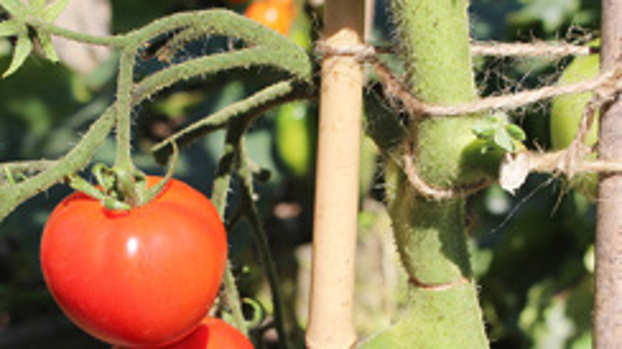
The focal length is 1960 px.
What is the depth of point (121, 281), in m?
0.675
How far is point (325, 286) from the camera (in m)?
0.742
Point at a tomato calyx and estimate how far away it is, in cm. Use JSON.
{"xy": [118, 187], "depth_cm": 68.7}
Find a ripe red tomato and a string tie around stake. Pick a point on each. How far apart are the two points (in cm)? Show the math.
Ripe red tomato: at (136, 266), depth ≈ 67.2 cm
String tie around stake: at (602, 95), depth ≈ 66.1 cm
Gap across the image ≈ 16.8 cm
Depth gap = 67.2 - 66.1 = 1.1 cm
Total distance = sqrt(gap across the image^2 + depth gap^2) = sqrt(16.8^2 + 1.1^2) = 16.8 cm
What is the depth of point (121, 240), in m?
0.676
